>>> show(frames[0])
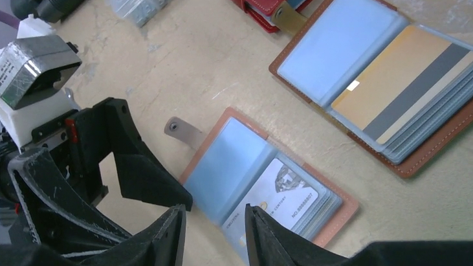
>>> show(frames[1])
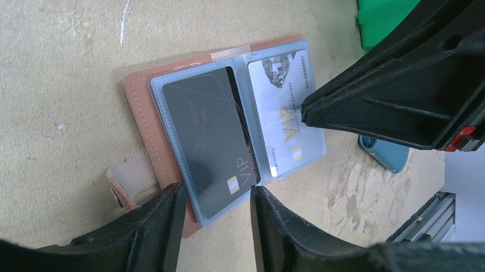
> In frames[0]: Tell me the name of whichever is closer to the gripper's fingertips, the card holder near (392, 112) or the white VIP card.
The white VIP card
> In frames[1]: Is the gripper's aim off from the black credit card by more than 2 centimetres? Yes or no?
Yes
